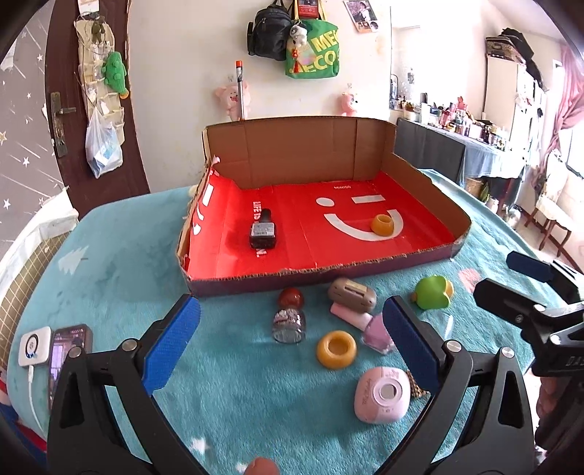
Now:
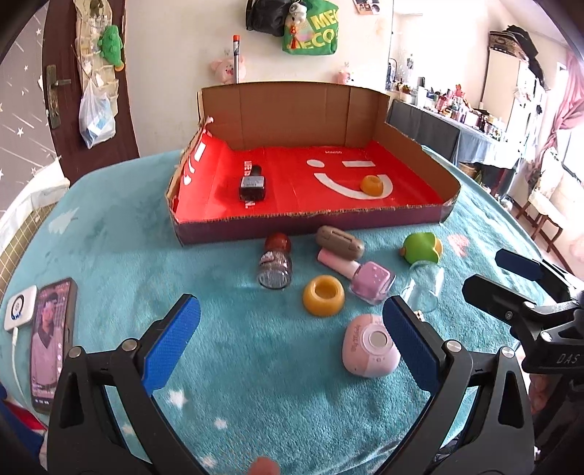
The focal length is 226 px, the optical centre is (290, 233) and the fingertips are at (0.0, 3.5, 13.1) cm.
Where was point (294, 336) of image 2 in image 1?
[309, 389]
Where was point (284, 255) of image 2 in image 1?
[298, 311]
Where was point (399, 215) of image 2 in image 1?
[410, 259]
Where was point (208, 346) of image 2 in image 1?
[227, 399]
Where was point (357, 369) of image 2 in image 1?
[368, 418]
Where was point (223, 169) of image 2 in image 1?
[232, 212]
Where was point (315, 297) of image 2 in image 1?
[328, 353]
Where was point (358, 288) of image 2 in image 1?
[370, 340]
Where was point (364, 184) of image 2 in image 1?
[375, 225]
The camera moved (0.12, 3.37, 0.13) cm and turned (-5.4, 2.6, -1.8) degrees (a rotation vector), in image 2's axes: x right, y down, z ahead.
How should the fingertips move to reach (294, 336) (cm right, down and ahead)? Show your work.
In image 1: (309, 389)
Lens distortion: too large to triangulate
Depth ≈ 16.7 cm
Right of the camera ≈ 0.4 cm
Down from the camera ≈ 8.2 cm
Offset = (right, down, depth) - fingertips = (0.4, 8.2, 16.7) - (0.0, 3.5, 13.1) = (0.4, 4.7, 3.6) cm
Would the fingertips close on that exact spot? no
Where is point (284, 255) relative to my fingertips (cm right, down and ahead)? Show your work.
In image 1: (298, 311)
Lens distortion: too large to triangulate
Depth ≈ 20.5 cm
Right of the camera = (x - centre x) · depth / focal length = (284 - 290) · 20.5 / 226 = -0.5 cm
Down from the camera = (y - centre y) · depth / focal length = (255 - 233) · 20.5 / 226 = 2.0 cm
Offset = (right, down, depth) - fingertips = (-0.5, 2.0, 20.5) - (0.0, 3.5, 13.1) = (-0.5, -1.5, 7.4) cm
Would the fingertips close on that exact spot? no
